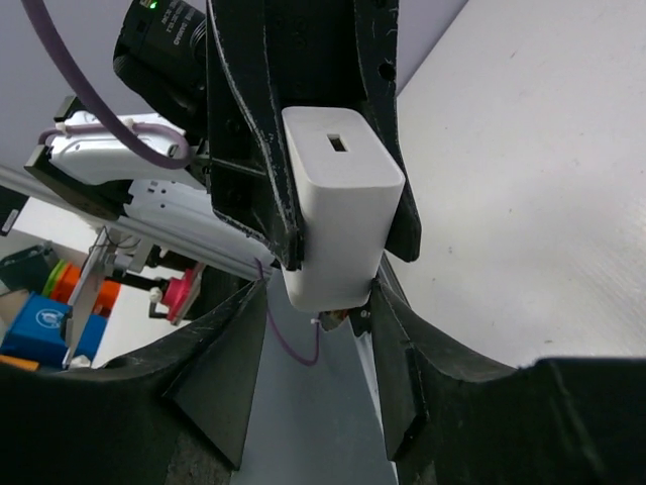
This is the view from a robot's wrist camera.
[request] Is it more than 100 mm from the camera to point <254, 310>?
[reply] yep
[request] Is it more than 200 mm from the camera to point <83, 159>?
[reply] yep
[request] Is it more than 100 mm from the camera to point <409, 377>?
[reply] nope
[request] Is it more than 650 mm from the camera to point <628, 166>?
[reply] nope
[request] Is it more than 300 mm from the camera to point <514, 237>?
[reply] yep
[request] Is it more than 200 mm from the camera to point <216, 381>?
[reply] nope
